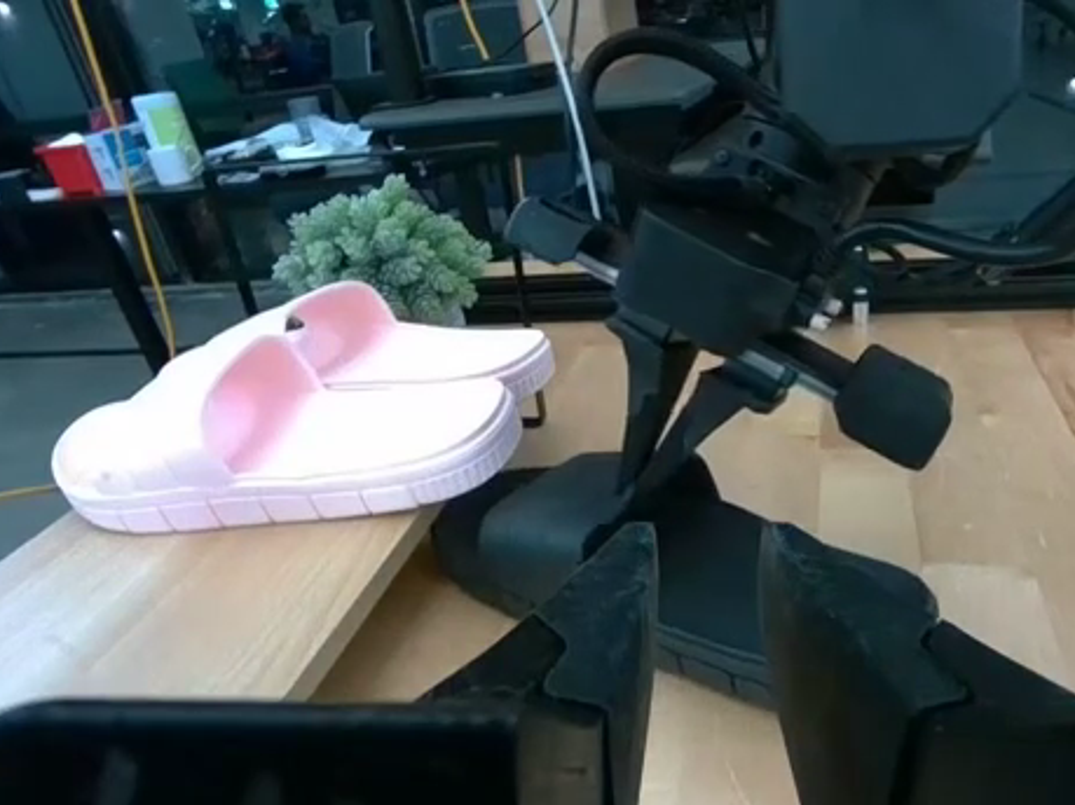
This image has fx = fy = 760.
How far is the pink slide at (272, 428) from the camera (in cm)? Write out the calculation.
Physical size ~ 24.6 cm
Edges: (55, 448), (515, 407)
Size in pixels = sqrt((515 - 55)**2 + (448 - 407)**2) = 462 px
Distance from the camera = focal length * physical size / size in pixels = 760 * 24.6 / 462 = 40.5 cm
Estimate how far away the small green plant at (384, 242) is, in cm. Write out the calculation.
Physical size ~ 14.2 cm
Edges: (288, 220), (481, 266)
Size in pixels = sqrt((481 - 288)**2 + (266 - 220)**2) = 198 px
Distance from the camera = focal length * physical size / size in pixels = 760 * 14.2 / 198 = 54.5 cm
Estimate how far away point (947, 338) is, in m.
0.558
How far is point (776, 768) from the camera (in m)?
0.271
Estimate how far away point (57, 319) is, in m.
3.709
